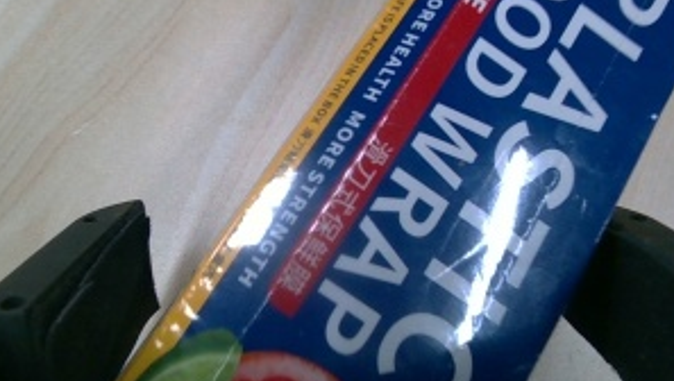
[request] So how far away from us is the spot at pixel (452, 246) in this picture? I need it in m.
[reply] 0.075
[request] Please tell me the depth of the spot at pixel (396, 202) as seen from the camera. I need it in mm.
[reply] 74
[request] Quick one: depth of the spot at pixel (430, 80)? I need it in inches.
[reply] 3.1
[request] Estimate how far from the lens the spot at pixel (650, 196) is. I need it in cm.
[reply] 14.6
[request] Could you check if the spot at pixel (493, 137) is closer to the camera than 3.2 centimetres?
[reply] No.
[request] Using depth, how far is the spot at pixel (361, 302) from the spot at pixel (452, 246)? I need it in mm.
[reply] 16
